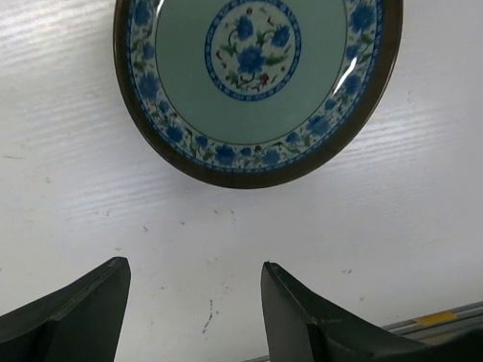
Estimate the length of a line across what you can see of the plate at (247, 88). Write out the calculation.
Real size ≈ 14.6 cm
Edges: (121, 90), (383, 90)
Size in pixels = 383 − 121 = 262 px
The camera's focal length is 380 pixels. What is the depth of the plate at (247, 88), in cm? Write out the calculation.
Distance from the camera = focal length × real size / size in pixels = 380 × 14.6 / 262 = 21.2 cm
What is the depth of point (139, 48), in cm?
18.5
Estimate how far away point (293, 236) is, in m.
0.291
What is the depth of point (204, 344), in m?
0.342
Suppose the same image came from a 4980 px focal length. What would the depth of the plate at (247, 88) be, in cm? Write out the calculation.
Distance from the camera = focal length × real size / size in pixels = 4980 × 14.6 / 262 = 277.5 cm
